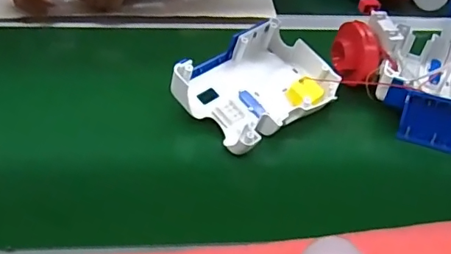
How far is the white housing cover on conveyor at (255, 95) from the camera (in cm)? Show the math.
Opposite edges: (194, 118), (311, 48)
True size ≈ 17.2 cm
Size in the image = √((311 - 194)² + (118 - 48)²) = 136 px
Focal length ≈ 500 px
Depth = focal length · true size / size in the image = 500 · 17.2 / 136 = 63.2 cm
